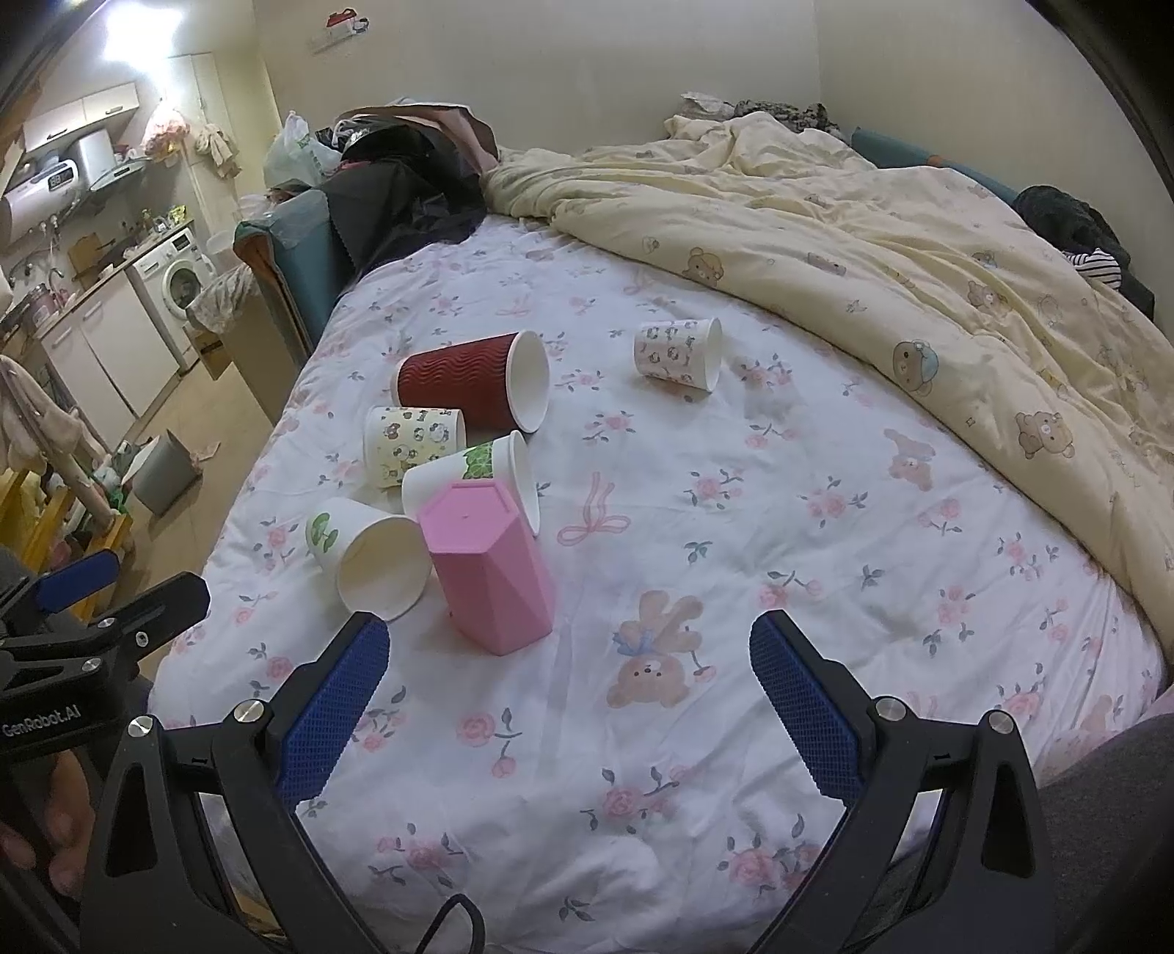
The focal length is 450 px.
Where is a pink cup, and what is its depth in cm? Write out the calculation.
Pixel: (495, 577)
Endpoints: (441, 584), (536, 543)
Apparent size = sqrt((536 - 441)**2 + (584 - 543)**2) = 103 px
Physical size ~ 5.3 cm
Distance from the camera = focal length * physical size / apparent size = 450 * 5.3 / 103 = 23.2 cm
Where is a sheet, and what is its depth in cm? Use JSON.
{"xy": [596, 820], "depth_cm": 17.3}
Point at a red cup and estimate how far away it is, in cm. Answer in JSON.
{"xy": [499, 379], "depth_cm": 33.5}
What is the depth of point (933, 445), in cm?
30.2
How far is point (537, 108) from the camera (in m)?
1.10
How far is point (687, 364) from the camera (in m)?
0.38
